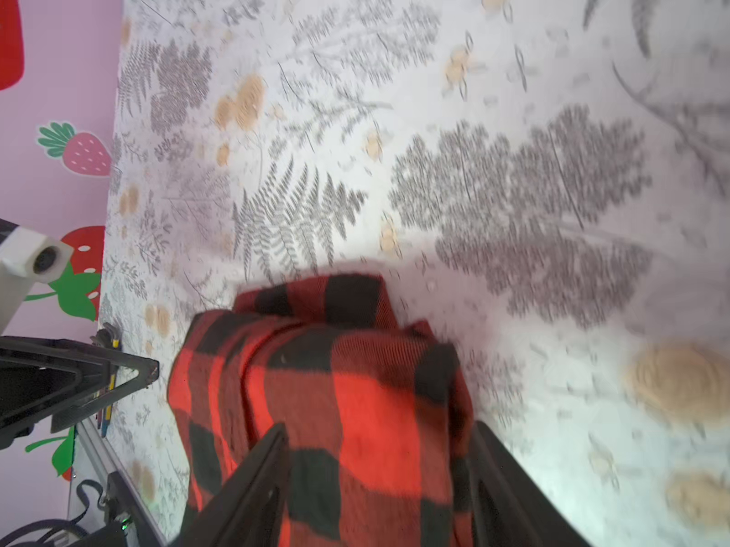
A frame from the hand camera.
> How far off is the cloth @ (308, 359) from the hand's fingertips?
About 54 millimetres
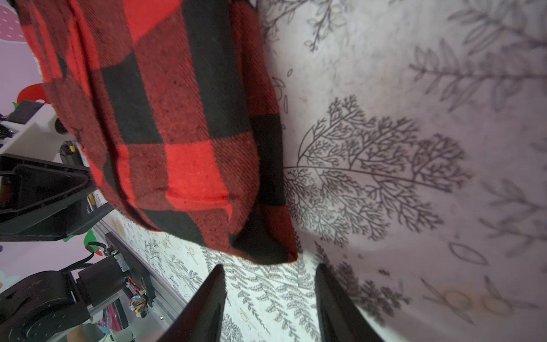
> How far off is the cloth @ (160, 91) from the hand's fingertips?
About 92 millimetres
